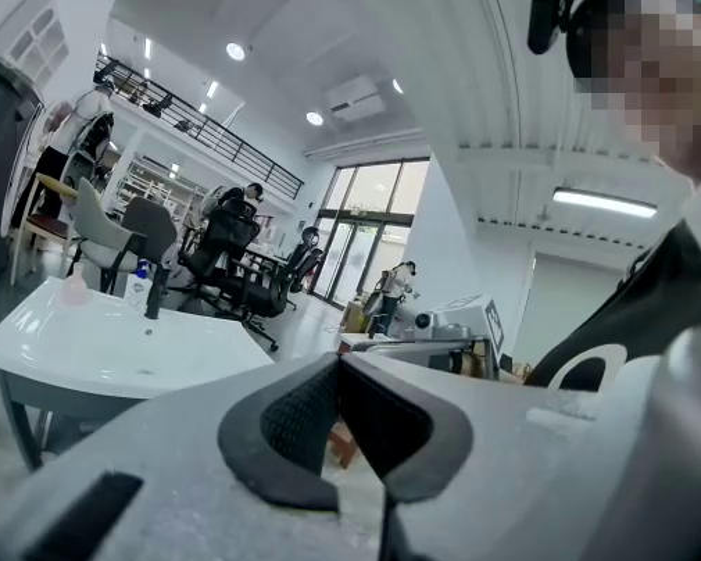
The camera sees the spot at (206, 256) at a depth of 161 cm.
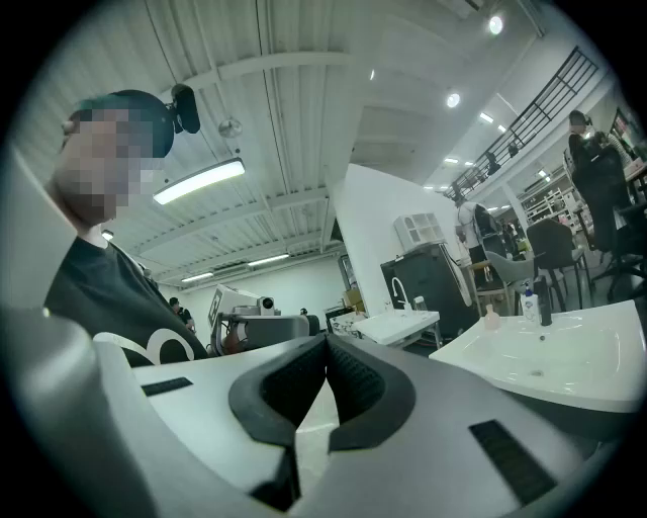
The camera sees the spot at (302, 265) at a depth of 434 cm.
